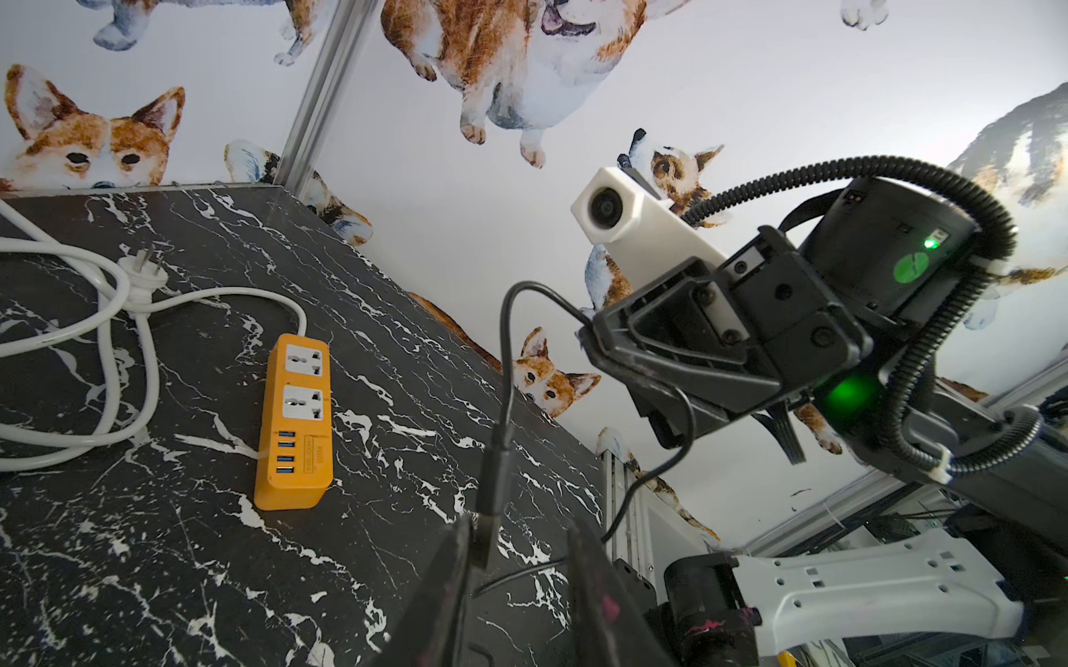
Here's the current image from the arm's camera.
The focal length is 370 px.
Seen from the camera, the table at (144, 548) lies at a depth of 9.6 inches.
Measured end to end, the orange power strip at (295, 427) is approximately 6.3 inches.
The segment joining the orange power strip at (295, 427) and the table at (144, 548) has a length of 4.3 inches.
